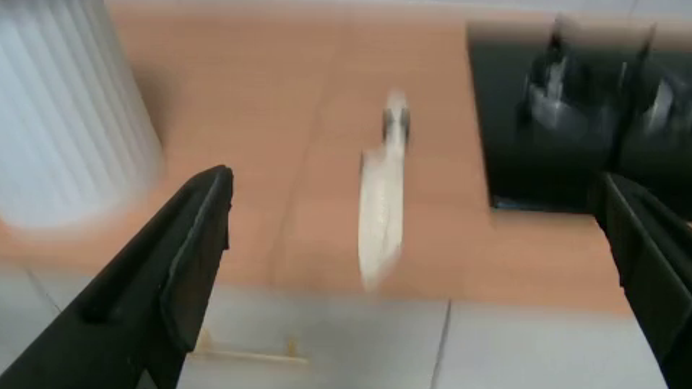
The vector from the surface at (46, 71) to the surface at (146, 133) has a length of 11 centimetres.
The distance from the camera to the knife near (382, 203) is 45 centimetres.
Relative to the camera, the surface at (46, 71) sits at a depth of 38 centimetres.
